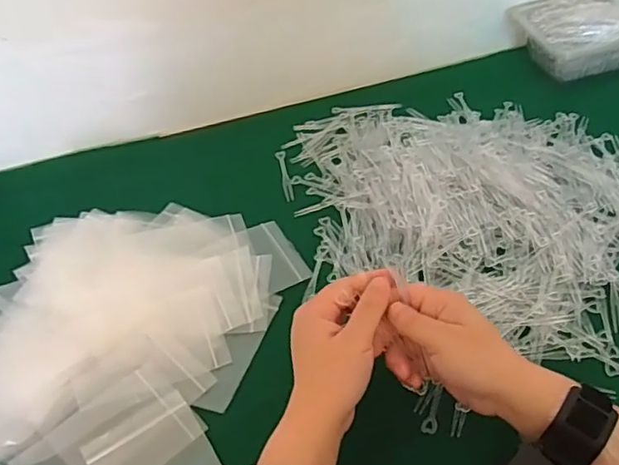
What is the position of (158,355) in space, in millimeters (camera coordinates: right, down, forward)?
(-123, 104, 497)

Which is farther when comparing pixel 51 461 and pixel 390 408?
pixel 390 408

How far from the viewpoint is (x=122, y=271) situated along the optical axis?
549mm

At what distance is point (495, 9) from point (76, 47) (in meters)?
0.492

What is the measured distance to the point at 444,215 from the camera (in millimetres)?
553

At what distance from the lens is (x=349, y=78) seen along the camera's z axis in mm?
738

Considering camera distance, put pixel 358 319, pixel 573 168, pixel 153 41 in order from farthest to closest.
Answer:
pixel 153 41, pixel 573 168, pixel 358 319

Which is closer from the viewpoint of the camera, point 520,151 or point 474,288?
point 474,288

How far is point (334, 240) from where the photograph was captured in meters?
0.576

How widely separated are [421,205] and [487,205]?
67mm

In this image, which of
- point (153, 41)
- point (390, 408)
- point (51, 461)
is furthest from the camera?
point (153, 41)

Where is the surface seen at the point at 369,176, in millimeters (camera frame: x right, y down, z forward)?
(65, -57, 613)

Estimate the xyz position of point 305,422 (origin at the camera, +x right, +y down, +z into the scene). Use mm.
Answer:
(-2, 124, 370)

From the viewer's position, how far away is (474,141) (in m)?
0.624

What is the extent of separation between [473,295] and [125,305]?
0.304 meters

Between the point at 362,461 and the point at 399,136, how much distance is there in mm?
354

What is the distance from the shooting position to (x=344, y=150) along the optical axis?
65.6 centimetres

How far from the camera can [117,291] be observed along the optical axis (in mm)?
535

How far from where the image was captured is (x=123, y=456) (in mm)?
450

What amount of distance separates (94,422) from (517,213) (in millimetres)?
413

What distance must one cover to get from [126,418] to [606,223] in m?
0.455

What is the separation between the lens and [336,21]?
711mm

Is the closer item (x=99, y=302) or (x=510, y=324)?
(x=510, y=324)
